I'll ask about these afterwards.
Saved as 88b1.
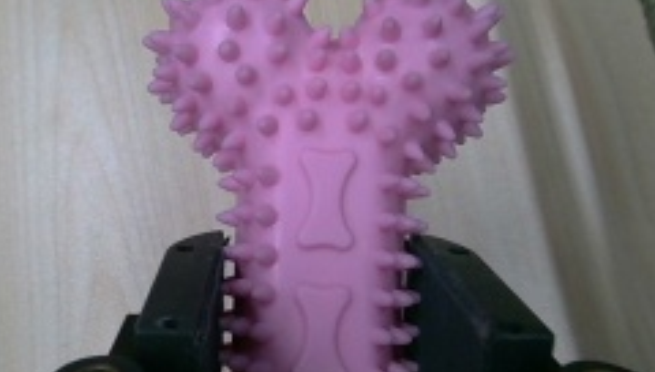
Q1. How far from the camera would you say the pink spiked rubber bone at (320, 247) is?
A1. About 7.9 centimeters

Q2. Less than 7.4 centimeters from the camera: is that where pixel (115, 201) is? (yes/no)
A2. No

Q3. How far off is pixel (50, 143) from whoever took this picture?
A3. About 18.3 centimeters

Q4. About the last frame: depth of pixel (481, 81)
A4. About 9.0 centimeters

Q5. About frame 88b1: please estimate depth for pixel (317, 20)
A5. About 19.3 centimeters

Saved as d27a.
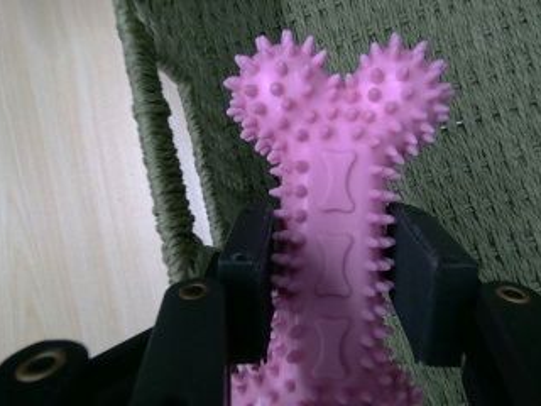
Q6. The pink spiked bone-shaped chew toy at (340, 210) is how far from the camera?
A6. About 7.9 centimeters

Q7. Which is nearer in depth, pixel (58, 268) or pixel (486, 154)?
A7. Pixel (486, 154)

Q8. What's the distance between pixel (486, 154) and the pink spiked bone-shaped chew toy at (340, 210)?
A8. About 16.9 centimeters

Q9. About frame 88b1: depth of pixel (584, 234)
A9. About 17.9 centimeters

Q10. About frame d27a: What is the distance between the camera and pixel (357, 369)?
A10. About 7.6 centimeters

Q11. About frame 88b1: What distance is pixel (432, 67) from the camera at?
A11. About 8.6 centimeters

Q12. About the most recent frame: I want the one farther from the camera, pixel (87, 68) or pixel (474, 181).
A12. Pixel (87, 68)

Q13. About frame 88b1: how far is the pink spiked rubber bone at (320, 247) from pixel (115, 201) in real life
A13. About 11.9 centimeters

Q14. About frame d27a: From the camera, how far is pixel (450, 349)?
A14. About 7.0 centimeters

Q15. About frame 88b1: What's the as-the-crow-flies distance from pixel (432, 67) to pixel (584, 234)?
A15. About 11.4 centimeters

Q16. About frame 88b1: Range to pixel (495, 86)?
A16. About 9.0 centimeters

